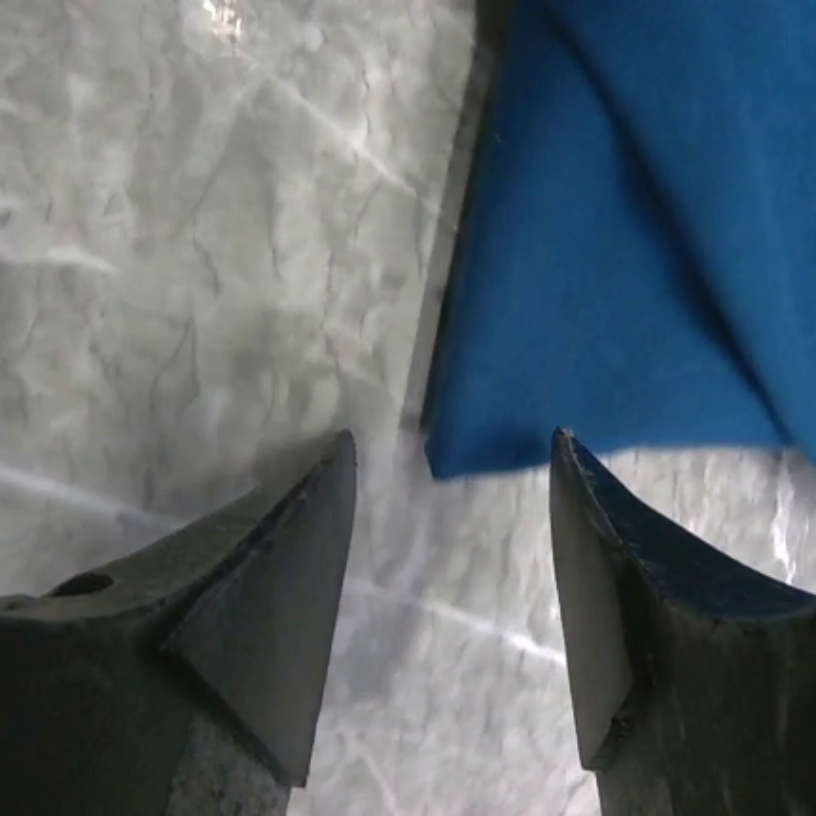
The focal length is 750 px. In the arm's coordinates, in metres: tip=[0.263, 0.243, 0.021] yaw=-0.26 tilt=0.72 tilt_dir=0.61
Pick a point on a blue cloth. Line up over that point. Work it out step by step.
Blue cloth: pixel (769, 209)
Spot straight below the gripper: (431, 436)
Offset right in the image ≈ 0.072 m
Offset up in the image ≈ 0.044 m
Image right, in the arm's axes = (cos(yaw), sin(yaw)) = (cos(-0.26), sin(-0.26)) = (0.966, -0.257)
Image up, in the arm's axes = (-sin(yaw), cos(yaw)) = (0.257, 0.966)
Move = offset right × image right + offset up × image up = 0.072 × (0.966, -0.257) + 0.044 × (0.257, 0.966) = (0.081, 0.024) m
Target = tip + move = (0.263, 0.243) + (0.081, 0.024) = (0.344, 0.267) m
Distance to move = √(0.081² + 0.024²) = 0.084 m
Lined up before the move (within 0.02 m)? 0.084 ≥ 0.02, so no
